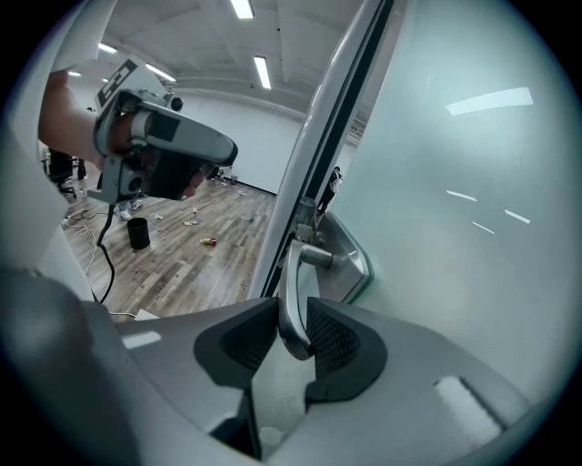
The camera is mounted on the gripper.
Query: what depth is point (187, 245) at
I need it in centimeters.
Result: It's 124.9 cm away.
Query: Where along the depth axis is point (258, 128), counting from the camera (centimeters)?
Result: It's about 319.1 cm away.
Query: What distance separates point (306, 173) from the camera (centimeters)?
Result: I'd estimate 22.4 cm.
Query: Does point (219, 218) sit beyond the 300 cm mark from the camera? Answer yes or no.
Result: no
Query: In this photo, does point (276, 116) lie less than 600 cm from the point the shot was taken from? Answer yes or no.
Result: yes
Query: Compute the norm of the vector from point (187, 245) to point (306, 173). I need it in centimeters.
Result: I get 155.8 cm.
